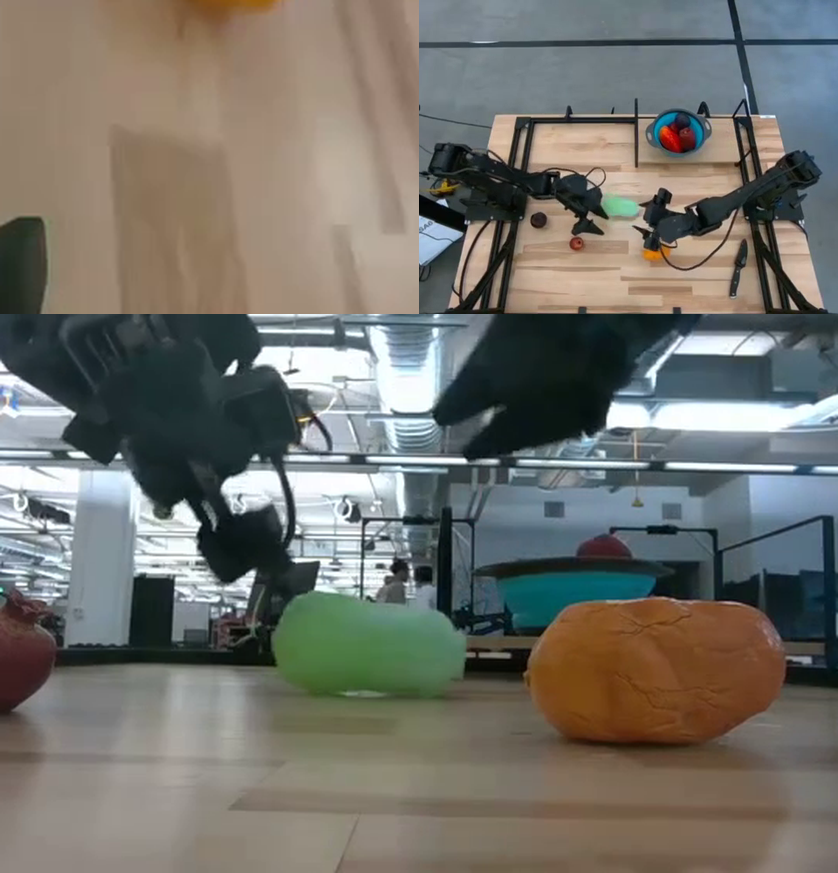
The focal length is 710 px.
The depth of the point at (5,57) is 22 cm.
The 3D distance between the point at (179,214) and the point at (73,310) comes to 5 cm.
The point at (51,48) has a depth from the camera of 23 cm.
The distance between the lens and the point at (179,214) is 23 cm.
